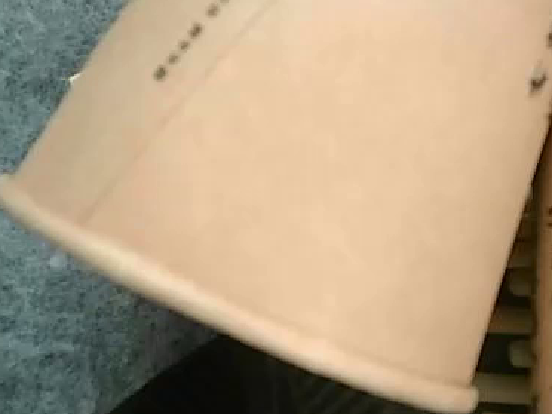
camera range to the paper cup at x=316, y=131 (mm):
72
viewer distance to the surface at x=8, y=307 (mm):
144
d(the surface at x=8, y=307, the paper cup at x=316, y=131) (mm):
100
the surface at x=429, y=248 camera depth (mm):
76
Euclidean the surface at x=95, y=215–the surface at x=273, y=290 (mm):
21
